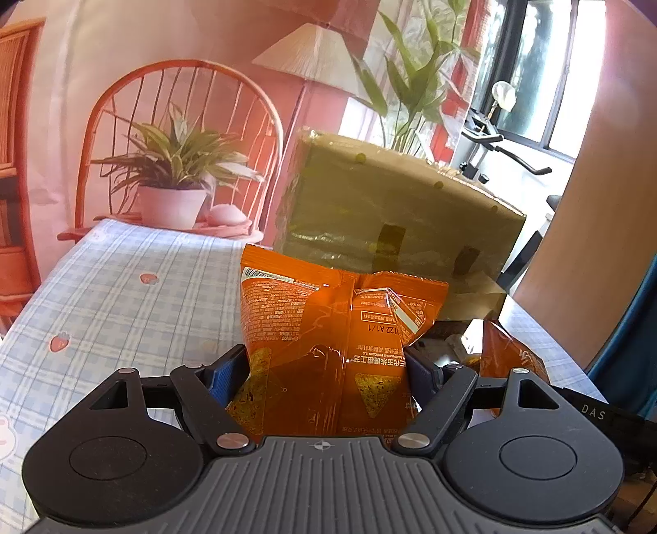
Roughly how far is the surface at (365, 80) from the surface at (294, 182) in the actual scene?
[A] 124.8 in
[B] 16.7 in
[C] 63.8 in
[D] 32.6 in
B
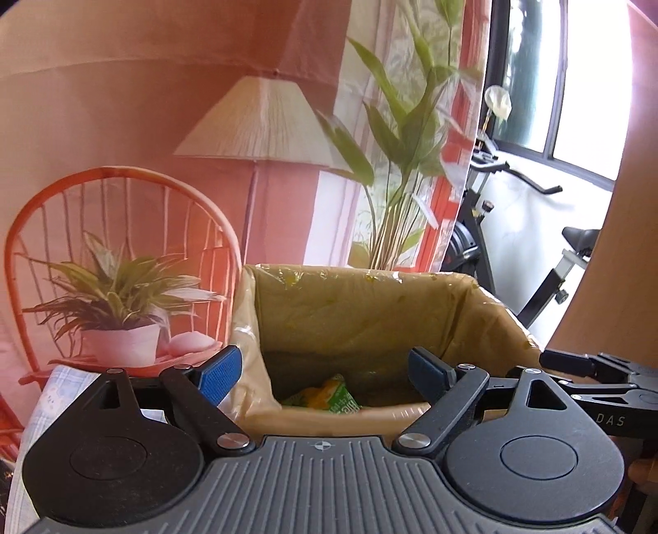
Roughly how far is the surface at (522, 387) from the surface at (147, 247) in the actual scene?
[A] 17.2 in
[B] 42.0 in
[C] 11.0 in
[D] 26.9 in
A
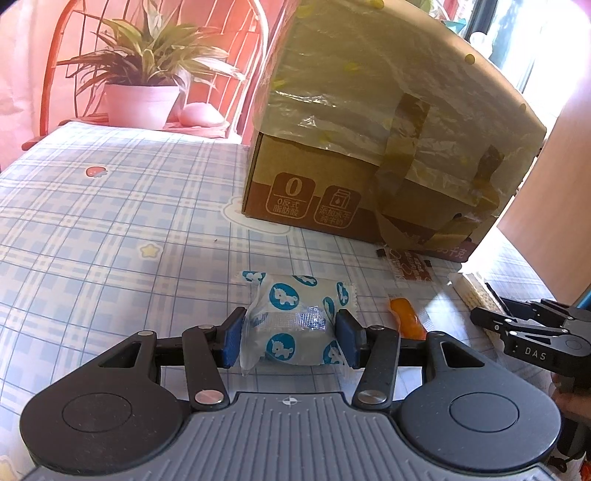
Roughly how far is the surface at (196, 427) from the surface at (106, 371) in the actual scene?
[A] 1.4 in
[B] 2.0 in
A
